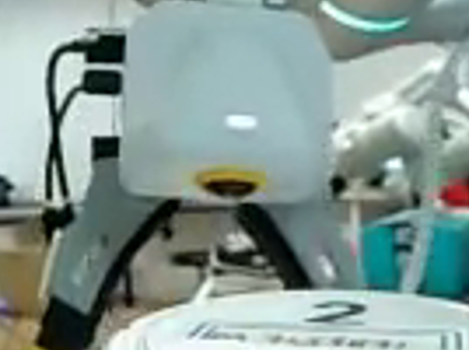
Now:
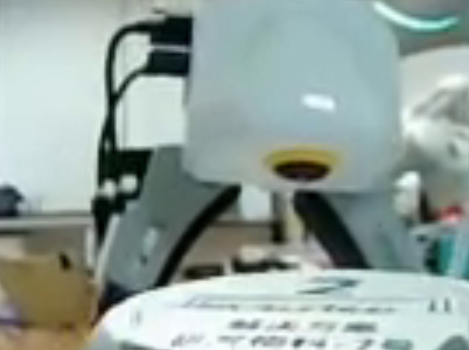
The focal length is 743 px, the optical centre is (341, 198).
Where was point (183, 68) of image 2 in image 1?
[116, 86]
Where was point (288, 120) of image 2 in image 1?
[212, 142]
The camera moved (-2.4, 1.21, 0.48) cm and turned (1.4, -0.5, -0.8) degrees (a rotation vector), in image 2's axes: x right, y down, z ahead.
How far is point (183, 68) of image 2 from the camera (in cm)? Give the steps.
Same point in image 1: (116, 86)
Lens distortion: too large to triangulate
Estimated depth ≈ 29.6 cm
